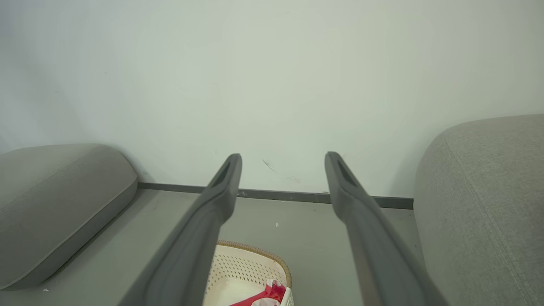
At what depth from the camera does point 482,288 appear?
0.698 ft

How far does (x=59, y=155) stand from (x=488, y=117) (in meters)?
1.409

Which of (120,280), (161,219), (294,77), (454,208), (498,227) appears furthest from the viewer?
(161,219)

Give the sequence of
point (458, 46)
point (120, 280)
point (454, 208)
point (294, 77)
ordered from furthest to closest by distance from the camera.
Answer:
1. point (120, 280)
2. point (294, 77)
3. point (458, 46)
4. point (454, 208)

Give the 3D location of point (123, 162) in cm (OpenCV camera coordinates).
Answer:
(-72.6, 5.9, 101.6)

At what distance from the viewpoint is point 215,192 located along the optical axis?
0.086 meters

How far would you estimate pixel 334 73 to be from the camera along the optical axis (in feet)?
1.570

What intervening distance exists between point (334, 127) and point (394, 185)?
247 millimetres

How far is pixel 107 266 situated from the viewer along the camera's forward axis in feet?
2.441

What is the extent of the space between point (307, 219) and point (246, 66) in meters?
0.510

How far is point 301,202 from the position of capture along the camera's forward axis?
77.5 cm

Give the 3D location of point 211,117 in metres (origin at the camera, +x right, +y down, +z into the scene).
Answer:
(-0.201, -0.108, 0.695)

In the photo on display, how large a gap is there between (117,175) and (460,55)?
1249 millimetres

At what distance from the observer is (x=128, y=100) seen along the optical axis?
791 mm

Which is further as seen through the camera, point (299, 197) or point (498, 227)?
point (299, 197)

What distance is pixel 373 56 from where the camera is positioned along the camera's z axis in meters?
0.432

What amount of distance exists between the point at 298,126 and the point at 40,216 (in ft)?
3.043

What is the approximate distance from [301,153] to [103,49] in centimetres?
73.8

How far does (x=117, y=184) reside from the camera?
3.132 ft

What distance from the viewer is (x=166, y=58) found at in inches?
24.49

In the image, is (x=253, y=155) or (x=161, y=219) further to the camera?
(x=161, y=219)

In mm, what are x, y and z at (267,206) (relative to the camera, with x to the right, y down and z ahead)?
(-20, 212, 802)

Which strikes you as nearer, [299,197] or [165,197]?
[299,197]
